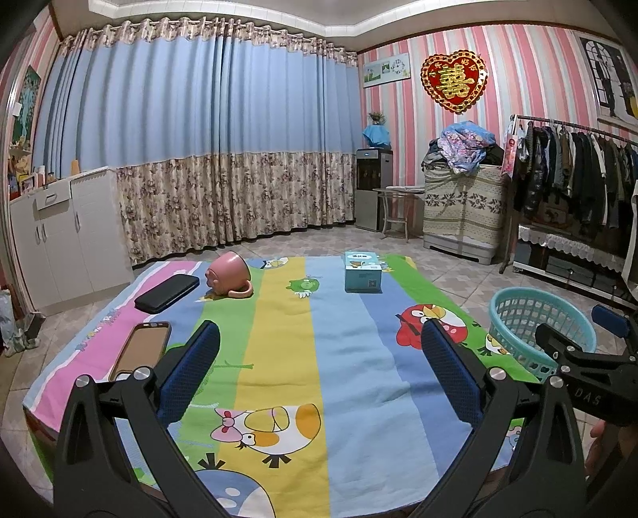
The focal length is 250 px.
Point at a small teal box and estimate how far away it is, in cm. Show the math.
Location: (362, 272)
Opposite edges: (344, 272), (382, 272)
Span in the image = 382 - 344 = 38 px
Real span ≈ 7.4 cm
Distance from the camera = focal length · real span / span in the image = 250 · 7.4 / 38 = 48.7 cm
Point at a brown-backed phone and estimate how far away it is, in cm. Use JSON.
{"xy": [141, 351], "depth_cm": 27.7}
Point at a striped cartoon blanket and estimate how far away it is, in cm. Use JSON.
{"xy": [347, 359], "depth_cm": 29.7}
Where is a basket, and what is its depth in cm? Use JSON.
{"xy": [514, 307], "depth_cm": 40.2}
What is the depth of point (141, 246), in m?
1.91
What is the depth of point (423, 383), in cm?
23.8
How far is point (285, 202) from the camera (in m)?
2.83
